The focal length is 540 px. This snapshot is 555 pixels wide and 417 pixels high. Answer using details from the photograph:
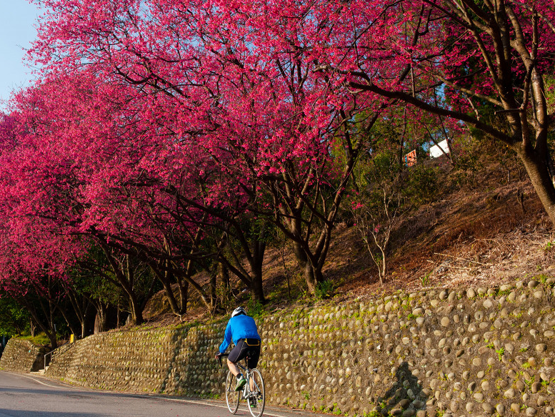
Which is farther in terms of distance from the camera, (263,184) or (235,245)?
(235,245)

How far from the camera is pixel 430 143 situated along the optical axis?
16.5 m

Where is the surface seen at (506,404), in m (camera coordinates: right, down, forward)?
(2.82, 2.42, 6.78)

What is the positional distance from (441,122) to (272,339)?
6.27 m

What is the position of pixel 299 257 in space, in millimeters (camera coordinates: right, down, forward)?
(541, 1197, 13303)

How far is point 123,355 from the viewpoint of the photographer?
19854mm

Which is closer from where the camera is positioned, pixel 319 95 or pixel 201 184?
pixel 319 95

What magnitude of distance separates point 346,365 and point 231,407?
2.27 metres

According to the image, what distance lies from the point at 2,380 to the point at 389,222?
18.0m

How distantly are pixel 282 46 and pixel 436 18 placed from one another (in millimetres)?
3227

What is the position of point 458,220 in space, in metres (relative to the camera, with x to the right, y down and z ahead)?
(4.30, 0.29, 12.94)

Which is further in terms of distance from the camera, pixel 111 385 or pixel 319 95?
pixel 111 385

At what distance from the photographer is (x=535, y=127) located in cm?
941

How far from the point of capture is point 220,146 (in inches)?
486

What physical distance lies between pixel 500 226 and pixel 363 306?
3.31m

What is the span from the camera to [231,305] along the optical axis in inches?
662

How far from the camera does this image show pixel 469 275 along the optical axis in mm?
8630

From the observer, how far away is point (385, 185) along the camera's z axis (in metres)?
12.5

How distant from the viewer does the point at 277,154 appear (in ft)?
32.9

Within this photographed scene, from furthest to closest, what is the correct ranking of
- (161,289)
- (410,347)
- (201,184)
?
1. (161,289)
2. (201,184)
3. (410,347)

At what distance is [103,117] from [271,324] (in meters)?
6.45

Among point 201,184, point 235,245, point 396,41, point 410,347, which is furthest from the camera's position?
point 235,245

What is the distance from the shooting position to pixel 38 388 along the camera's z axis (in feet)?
55.7
